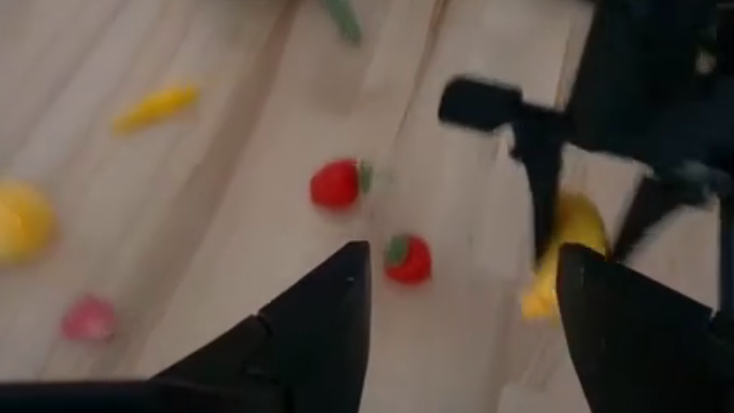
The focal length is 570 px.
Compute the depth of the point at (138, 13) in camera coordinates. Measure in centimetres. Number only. 49.0
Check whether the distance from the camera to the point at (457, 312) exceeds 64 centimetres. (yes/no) No
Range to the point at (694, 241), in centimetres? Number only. 53.0
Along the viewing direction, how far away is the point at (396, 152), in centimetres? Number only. 49.4
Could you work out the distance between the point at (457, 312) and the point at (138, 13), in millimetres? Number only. 369
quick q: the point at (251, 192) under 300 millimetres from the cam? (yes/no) No
